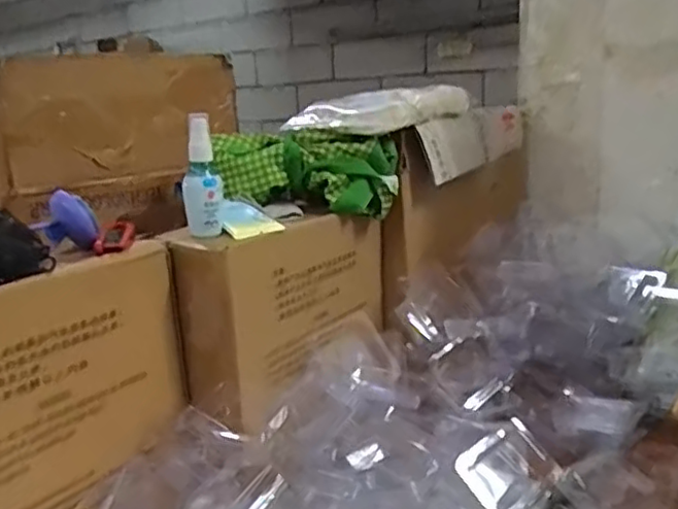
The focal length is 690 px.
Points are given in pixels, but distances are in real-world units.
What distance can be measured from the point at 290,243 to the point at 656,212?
602 mm

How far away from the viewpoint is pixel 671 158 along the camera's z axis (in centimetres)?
99.2

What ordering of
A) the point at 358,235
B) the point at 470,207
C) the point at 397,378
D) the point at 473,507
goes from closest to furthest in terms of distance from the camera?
the point at 473,507 → the point at 397,378 → the point at 358,235 → the point at 470,207

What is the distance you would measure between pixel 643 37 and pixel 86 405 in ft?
2.861

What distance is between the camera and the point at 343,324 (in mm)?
831

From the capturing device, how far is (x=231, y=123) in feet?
3.272

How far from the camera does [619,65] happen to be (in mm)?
1004

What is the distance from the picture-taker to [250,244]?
0.674 m

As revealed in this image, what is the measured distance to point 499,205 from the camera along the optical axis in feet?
3.411

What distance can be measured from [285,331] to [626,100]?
0.636 meters

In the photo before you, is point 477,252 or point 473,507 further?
point 477,252

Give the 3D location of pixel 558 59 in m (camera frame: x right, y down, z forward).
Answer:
(0.345, -0.306, 1.078)

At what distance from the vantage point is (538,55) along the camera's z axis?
43.12 inches

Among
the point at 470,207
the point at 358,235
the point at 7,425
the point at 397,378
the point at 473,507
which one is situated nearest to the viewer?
the point at 7,425

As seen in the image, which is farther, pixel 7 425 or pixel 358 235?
pixel 358 235

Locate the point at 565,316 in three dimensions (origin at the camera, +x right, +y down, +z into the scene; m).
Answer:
(0.289, 0.080, 0.877)

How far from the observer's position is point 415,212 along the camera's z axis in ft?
2.866

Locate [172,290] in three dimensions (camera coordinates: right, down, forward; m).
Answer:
(-0.165, 0.035, 0.683)

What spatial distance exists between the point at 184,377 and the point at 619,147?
73.6 cm

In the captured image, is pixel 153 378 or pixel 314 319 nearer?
pixel 153 378

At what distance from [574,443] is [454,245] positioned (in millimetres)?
349

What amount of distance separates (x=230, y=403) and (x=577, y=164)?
0.699 metres

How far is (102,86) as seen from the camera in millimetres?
862
